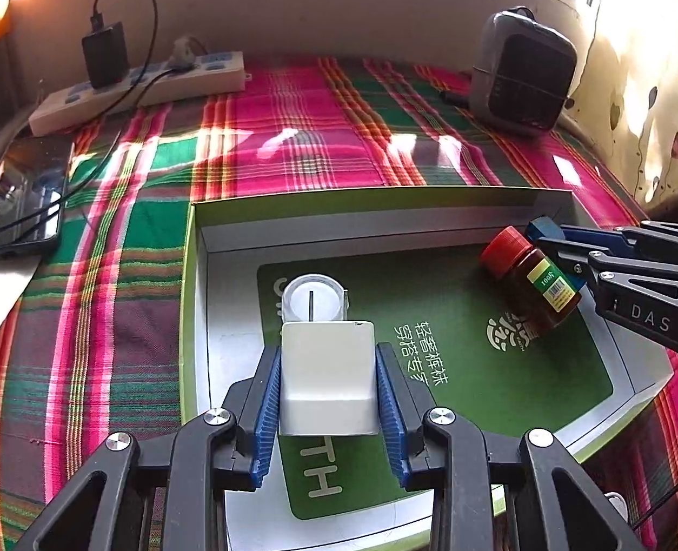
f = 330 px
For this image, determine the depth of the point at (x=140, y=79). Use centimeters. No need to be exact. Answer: 25 centimeters
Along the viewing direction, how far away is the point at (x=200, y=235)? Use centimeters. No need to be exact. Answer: 15 centimeters
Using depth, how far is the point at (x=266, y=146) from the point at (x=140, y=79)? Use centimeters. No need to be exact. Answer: 18 centimeters
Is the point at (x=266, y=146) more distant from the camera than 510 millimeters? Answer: No
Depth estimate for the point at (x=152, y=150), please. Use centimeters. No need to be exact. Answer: 22 centimeters
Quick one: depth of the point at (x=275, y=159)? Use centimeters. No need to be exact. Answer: 22 centimeters
